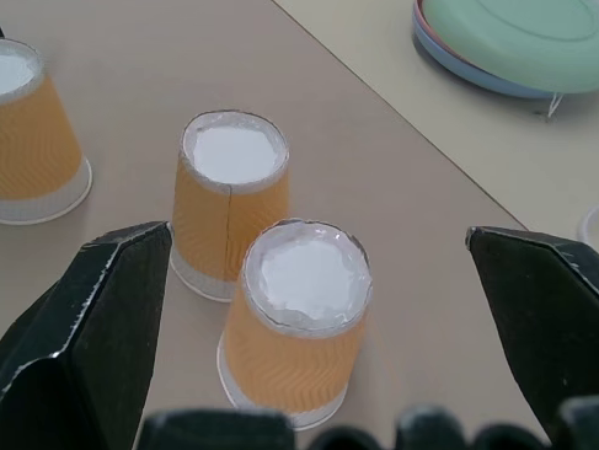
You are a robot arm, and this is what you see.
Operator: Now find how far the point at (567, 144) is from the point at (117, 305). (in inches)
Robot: ~18.7 in
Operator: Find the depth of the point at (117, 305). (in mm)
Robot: ~69 mm
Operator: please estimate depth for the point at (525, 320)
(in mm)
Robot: ~83 mm
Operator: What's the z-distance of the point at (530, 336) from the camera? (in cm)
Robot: ~8.1 cm
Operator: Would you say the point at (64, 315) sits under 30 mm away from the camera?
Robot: no
